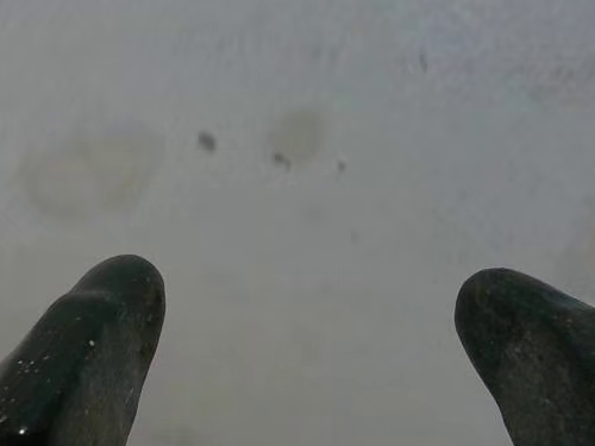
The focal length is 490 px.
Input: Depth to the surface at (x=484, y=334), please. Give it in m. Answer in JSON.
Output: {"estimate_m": 0.094}
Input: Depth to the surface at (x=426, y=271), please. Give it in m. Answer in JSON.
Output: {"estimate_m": 0.247}
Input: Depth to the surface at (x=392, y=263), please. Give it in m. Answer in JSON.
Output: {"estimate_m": 0.248}
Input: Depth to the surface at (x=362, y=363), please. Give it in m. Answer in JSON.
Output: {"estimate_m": 0.270}
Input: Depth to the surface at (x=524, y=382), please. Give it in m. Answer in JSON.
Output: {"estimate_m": 0.081}
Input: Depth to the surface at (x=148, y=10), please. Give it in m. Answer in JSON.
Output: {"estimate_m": 0.221}
